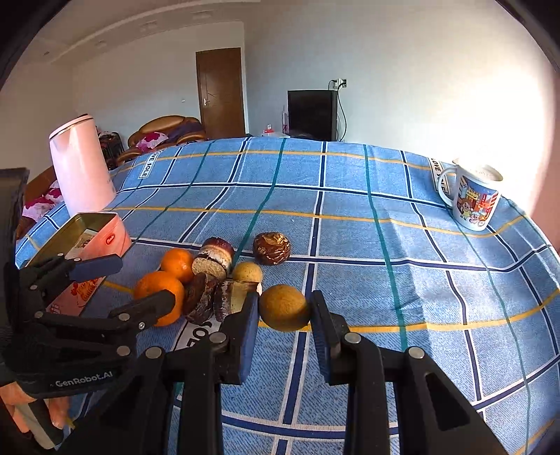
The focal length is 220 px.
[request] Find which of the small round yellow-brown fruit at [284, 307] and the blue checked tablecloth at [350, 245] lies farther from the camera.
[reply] blue checked tablecloth
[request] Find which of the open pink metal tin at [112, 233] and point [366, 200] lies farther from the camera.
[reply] point [366, 200]
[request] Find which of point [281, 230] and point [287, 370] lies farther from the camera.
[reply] point [281, 230]
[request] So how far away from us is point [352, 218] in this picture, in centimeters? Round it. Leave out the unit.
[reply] 27
